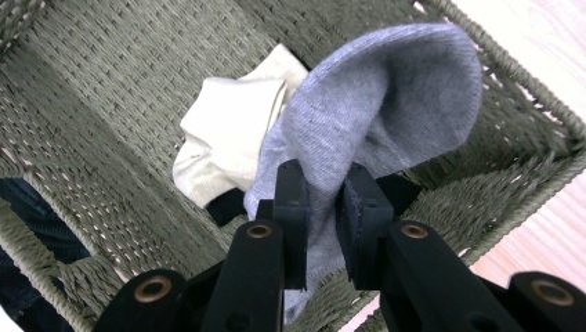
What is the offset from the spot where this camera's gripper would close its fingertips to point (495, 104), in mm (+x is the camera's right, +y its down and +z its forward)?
(103, -40, 52)

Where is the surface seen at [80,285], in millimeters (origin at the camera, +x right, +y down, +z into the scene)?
(-131, 74, 185)

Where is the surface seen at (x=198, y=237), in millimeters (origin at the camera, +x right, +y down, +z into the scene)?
(-86, 66, 276)

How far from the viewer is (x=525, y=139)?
0.164m

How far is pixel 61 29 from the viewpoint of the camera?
0.285 metres

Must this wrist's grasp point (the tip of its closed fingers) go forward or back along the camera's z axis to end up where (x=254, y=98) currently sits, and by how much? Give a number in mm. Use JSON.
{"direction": "forward", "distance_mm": 115}

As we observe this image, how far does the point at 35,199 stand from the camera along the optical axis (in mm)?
309

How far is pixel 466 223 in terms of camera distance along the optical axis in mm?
165

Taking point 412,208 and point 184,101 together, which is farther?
point 184,101

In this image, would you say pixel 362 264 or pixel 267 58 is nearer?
pixel 362 264

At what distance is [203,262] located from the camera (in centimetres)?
27.6

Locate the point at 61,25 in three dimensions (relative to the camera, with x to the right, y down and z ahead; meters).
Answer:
(-0.221, -0.134, 0.285)

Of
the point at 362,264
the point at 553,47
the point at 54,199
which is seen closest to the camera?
the point at 362,264

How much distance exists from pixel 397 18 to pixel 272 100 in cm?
9.7

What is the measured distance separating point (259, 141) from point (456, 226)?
0.463ft

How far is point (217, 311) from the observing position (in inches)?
1.94

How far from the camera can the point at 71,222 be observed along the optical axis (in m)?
0.217

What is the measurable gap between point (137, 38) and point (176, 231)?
0.604ft

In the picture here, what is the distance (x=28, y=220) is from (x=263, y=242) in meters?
0.359

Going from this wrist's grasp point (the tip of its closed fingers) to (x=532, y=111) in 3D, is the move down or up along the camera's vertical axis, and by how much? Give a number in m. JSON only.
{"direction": "up", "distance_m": 0.033}

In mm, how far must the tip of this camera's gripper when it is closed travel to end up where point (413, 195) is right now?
141

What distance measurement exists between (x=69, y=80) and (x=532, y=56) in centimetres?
41.6

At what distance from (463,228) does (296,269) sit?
12.5 cm

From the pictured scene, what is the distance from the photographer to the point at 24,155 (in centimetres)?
23.0

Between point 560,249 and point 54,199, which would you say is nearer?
point 54,199

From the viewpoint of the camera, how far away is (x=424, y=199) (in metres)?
0.239

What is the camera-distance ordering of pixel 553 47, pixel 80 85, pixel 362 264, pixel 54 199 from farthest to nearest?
pixel 80 85 > pixel 553 47 > pixel 54 199 > pixel 362 264
